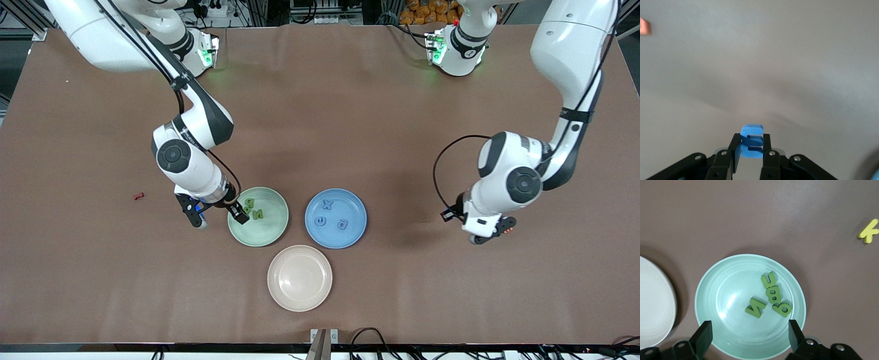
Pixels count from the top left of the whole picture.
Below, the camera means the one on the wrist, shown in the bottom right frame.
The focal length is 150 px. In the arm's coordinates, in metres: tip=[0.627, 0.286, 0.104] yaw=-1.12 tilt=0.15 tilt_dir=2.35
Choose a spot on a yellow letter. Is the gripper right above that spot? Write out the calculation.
Yellow letter: at (868, 231)
Spot straight below the gripper: (761, 293)
Offset right in the image ≈ 0.173 m
Offset up in the image ≈ 0.109 m
Image right, in the arm's axes = (cos(yaw), sin(yaw)) = (cos(-1.12), sin(-1.12)) = (0.436, -0.900)
Image up, in the arm's axes = (-sin(yaw), cos(yaw)) = (0.900, 0.436)
Move = offset right * image right + offset up * image up = 0.173 * (0.436, -0.900) + 0.109 * (0.900, 0.436) = (0.174, -0.108) m
Goal = tip + move = (0.627, 0.286) + (0.174, -0.108) = (0.801, 0.178) m
Length of the move = sqrt(0.174^2 + (-0.108)^2) = 0.205 m
Lined up (within 0.02 m)? 0.205 >= 0.02, so no
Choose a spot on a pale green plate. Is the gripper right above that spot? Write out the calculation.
Pale green plate: at (711, 292)
Spot straight below the gripper: (761, 293)
Offset right in the image ≈ -0.095 m
Offset up in the image ≈ 0.001 m
Image right, in the arm's axes = (cos(yaw), sin(yaw)) = (cos(-1.12), sin(-1.12)) = (0.436, -0.900)
Image up, in the arm's axes = (-sin(yaw), cos(yaw)) = (0.900, 0.436)
Move = offset right * image right + offset up * image up = -0.095 * (0.436, -0.900) + 0.001 * (0.900, 0.436) = (-0.041, 0.086) m
Goal = tip + move = (0.627, 0.286) + (-0.041, 0.086) = (0.586, 0.372) m
Length of the move = sqrt((-0.041)^2 + 0.086^2) = 0.095 m
Lined up (within 0.02 m)? 0.095 >= 0.02, so no
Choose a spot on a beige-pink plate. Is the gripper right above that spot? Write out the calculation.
Beige-pink plate: at (651, 303)
Spot straight below the gripper: (761, 293)
Offset right in the image ≈ -0.232 m
Offset up in the image ≈ -0.029 m
Image right, in the arm's axes = (cos(yaw), sin(yaw)) = (cos(-1.12), sin(-1.12)) = (0.436, -0.900)
Image up, in the arm's axes = (-sin(yaw), cos(yaw)) = (0.900, 0.436)
Move = offset right * image right + offset up * image up = -0.232 * (0.436, -0.900) + (-0.029) * (0.900, 0.436) = (-0.127, 0.196) m
Goal = tip + move = (0.627, 0.286) + (-0.127, 0.196) = (0.500, 0.482) m
Length of the move = sqrt((-0.127)^2 + 0.196^2) = 0.234 m
Lined up (within 0.02 m)? 0.234 >= 0.02, so no
